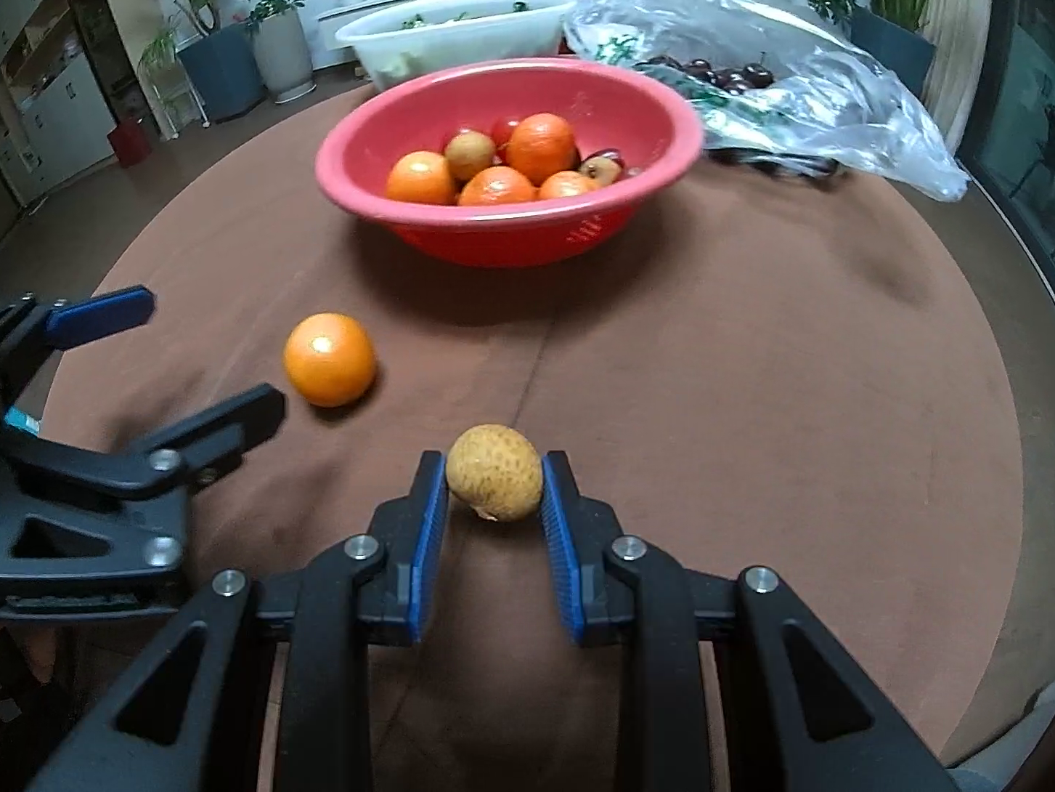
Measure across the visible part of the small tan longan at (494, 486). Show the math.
Real size ≈ 2.6 cm
Edges: (494, 423), (494, 521)
Size in pixels = 521 - 423 = 98 px
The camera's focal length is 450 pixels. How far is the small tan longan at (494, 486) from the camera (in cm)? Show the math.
Depth = focal length × real size / size in pixels = 450 × 2.6 / 98 = 11.9 cm
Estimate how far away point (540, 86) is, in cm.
25.8
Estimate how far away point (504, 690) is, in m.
0.105
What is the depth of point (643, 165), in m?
0.225
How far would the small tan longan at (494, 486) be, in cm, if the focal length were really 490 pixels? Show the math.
Depth = focal length × real size / size in pixels = 490 × 2.6 / 98 = 13.0 cm
